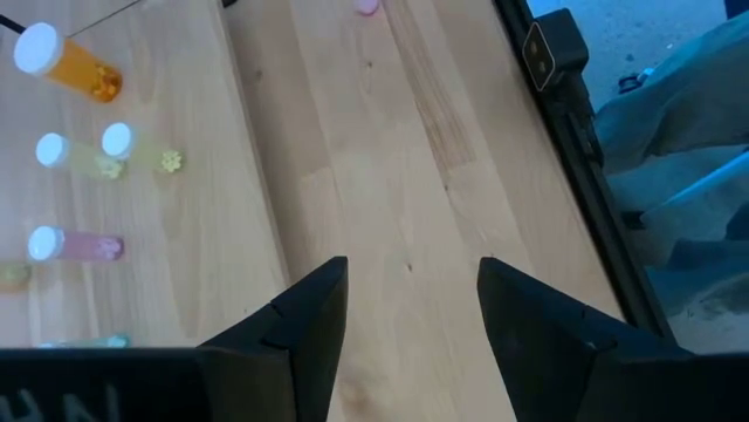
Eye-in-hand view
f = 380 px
Assuming grippers parked at each side edge of the image and the closer one picks things up, will the right gripper pick up the small bottle at pixel column 55, row 244?
no
Which vertical edge of the frame is not the closest one to the small bottle at pixel column 55, row 244, left or right?
right
Taking the orange bottle at pixel column 50, row 58 as zero, is the gripper's sideways error toward the camera's right or left?
right
